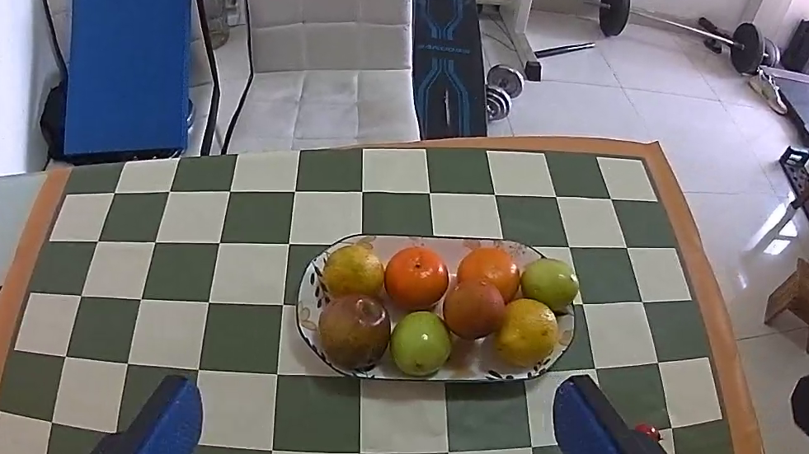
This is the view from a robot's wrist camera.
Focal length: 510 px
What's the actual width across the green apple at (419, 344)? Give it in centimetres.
5.5 centimetres
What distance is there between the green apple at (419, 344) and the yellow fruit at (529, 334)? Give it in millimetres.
98 millimetres
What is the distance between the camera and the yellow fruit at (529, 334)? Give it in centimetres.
42.5 centimetres
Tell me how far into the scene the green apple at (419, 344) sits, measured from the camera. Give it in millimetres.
424 millimetres
